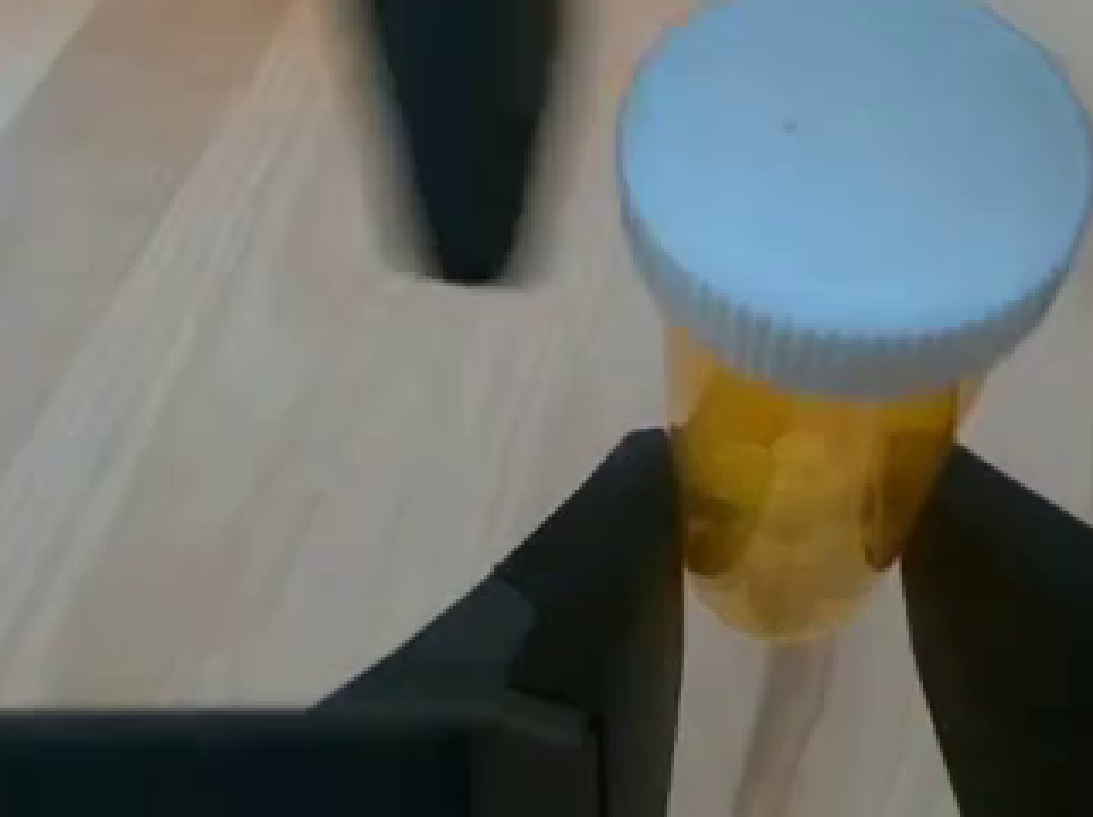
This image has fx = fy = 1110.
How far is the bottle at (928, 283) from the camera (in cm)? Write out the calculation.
Physical size ≈ 2.2 cm
Edges: (668, 331), (1070, 258)
Size in the image = √((1070 − 668)² + (331 − 258)²) = 409 px
Depth = focal length × physical size / size in the image = 1110 × 2.2 / 409 = 6.0 cm
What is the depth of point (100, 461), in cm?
19.7
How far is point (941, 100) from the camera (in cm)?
6.3
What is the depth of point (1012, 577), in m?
0.075
